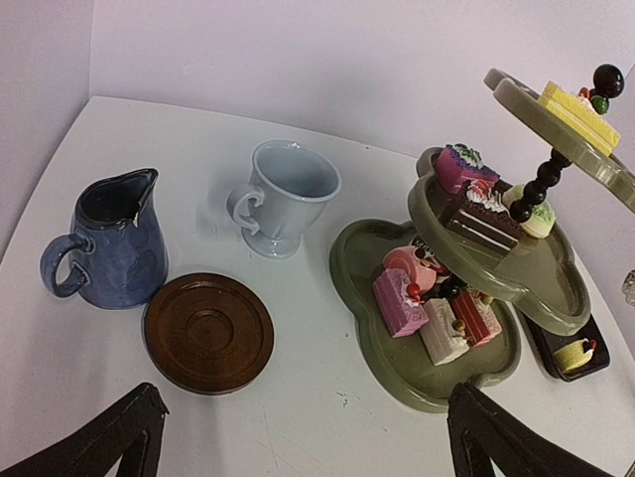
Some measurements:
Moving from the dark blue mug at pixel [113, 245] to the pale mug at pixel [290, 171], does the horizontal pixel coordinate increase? yes
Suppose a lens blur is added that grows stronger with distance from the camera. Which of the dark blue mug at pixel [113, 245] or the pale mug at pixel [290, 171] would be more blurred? the pale mug
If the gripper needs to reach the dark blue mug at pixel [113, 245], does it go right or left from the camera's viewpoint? left
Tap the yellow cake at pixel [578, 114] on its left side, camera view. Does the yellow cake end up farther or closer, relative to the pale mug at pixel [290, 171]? farther
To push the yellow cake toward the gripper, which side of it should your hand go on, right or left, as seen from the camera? right
